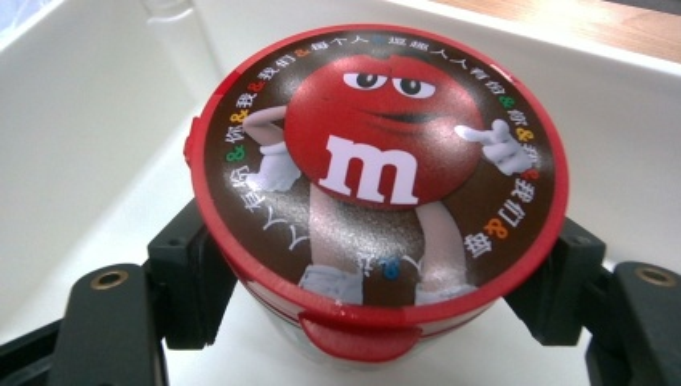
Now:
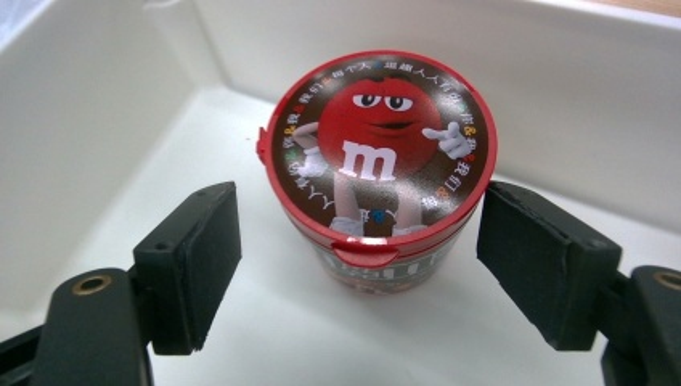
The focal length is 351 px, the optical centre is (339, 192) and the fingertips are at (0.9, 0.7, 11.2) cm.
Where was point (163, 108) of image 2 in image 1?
[159, 122]
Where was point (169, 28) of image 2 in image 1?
[172, 41]
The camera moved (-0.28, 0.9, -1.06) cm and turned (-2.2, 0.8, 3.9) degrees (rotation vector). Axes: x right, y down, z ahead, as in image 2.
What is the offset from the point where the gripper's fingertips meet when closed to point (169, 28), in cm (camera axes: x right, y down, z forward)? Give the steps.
Same point in image 1: (172, 41)
Lens distortion: small
With the camera's turn undone = (172, 41) rotated by (2.2, -0.8, -3.9) degrees = (152, 36)
Shift in x = 152 - 169 = -17 px
Pixels from centre = 152 - 339 = -187 px
Depth = (focal length * move right - pixels from centre * move ahead) / shift = (351 * (-0.28) - (-187) * (-1.06)) / (-17) = (-98.28 - 198.22) / (-17) = -296.5 / (-17) = 17.4 cm
Right of the camera = (x - centre x) * depth / focal length = (169 - 339) * 17.4 / 351 = -8.4 cm
Down from the camera = (y - centre y) * depth / focal length = (28 - 192) * 17.4 / 351 = -8.1 cm
Offset = (right, down, depth) - fingertips = (-8.4, -8.1, 17.4) - (0.9, 0.7, 11.2) = (-9.3, -8.8, 6.2) cm
Would the fingertips close on that exact spot? no
